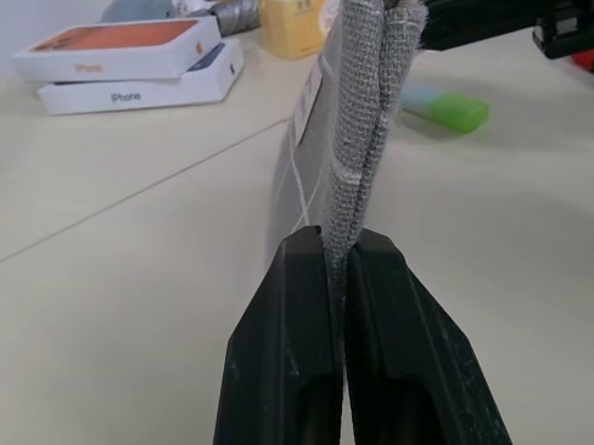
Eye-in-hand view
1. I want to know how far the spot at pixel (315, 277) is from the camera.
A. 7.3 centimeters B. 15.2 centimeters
A.
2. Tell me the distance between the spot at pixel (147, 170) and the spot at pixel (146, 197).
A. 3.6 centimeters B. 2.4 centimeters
A.
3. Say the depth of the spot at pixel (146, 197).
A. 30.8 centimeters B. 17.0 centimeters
A.
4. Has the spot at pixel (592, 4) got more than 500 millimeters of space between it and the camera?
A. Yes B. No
B.
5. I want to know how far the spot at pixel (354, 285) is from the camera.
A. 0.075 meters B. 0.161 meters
A.
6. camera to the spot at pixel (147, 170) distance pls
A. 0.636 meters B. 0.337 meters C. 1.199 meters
B.
